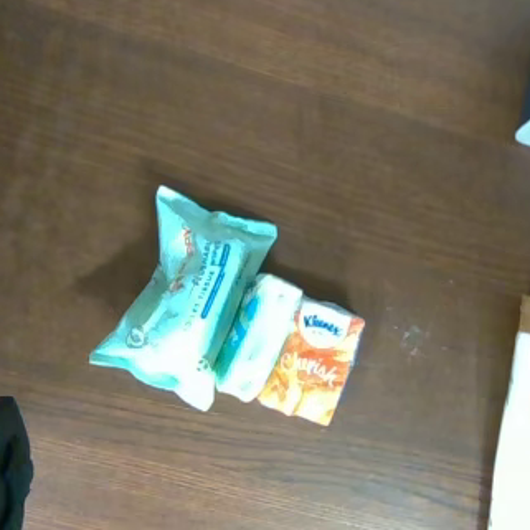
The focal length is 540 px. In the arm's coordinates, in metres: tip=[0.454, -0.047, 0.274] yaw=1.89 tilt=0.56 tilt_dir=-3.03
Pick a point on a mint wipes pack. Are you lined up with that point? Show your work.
Mint wipes pack: pixel (164, 345)
Where the gripper would land: (243, 324)
Error right in the picture ≈ -0.046 m
Error up in the picture ≈ -0.013 m
Picture right, in the arm's axes = (cos(yaw), sin(yaw)) = (cos(1.89), sin(1.89)) = (-0.314, 0.949)
Picture up, in the arm's axes = (-sin(yaw), cos(yaw)) = (-0.949, -0.314)
Move = error right × picture right + error up × picture up = -0.046 × (-0.314, 0.949) + (-0.013) × (-0.949, -0.314) = (0.027, -0.040) m
New position = tip + move = (0.454, -0.047) + (0.027, -0.040) = (0.481, -0.087) m
Distance to move = √(0.027² + (-0.040)²) = 0.048 m
Lined up (within 0.02 m)? 0.048 ≥ 0.02, so no
